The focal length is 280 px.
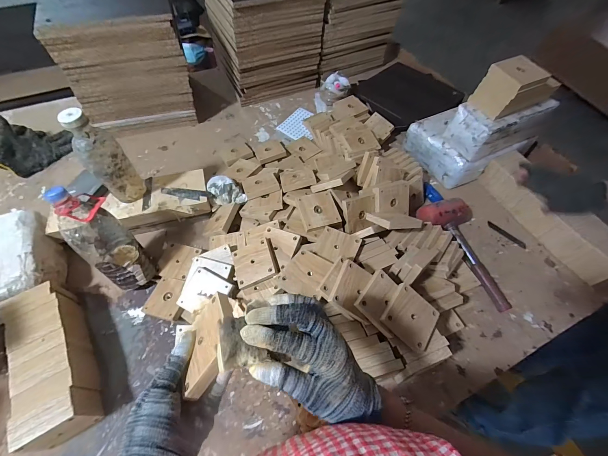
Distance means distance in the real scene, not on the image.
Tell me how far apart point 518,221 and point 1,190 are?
54.09 inches

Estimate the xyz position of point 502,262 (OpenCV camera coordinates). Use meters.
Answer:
(0.473, 0.083, 0.665)

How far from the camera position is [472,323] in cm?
58.5

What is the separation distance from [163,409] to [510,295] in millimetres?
701

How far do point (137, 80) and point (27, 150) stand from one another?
13.91 inches

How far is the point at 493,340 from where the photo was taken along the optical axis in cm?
57.2

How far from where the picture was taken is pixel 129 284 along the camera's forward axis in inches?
22.91

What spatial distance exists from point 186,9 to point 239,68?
0.721 m

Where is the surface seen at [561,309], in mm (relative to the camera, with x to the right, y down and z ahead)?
(569, 180, 616)

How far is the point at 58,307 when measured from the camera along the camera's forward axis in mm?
505

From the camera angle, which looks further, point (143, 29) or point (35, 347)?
point (143, 29)

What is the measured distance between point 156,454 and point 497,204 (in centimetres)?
89.9

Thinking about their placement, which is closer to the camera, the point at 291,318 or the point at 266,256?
the point at 291,318

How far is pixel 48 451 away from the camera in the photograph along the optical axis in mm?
448

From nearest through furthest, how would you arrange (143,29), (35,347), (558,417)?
1. (35,347)
2. (143,29)
3. (558,417)

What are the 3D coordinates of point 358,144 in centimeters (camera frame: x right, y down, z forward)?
(14.6, -22.2, 74.5)

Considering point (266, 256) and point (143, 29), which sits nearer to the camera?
point (266, 256)

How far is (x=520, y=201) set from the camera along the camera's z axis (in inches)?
28.52

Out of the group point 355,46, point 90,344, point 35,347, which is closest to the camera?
point 35,347

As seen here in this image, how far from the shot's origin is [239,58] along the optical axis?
2.726 feet

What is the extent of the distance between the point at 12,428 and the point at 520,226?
1.100 meters

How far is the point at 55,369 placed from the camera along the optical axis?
44.5cm

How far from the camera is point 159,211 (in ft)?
2.110
